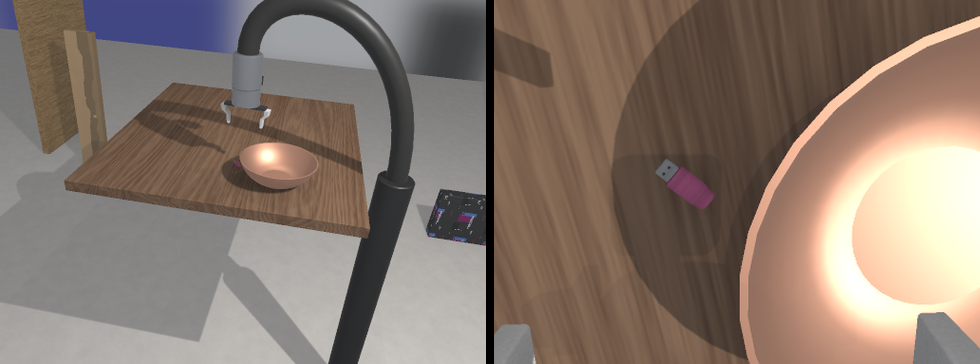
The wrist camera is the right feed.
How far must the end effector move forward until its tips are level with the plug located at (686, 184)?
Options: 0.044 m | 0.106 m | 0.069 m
0.106 m
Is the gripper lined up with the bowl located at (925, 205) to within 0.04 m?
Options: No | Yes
No
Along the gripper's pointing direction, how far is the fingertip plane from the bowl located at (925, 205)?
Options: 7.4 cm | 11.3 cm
11.3 cm
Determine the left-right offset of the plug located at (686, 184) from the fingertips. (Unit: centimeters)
1.5 cm to the left
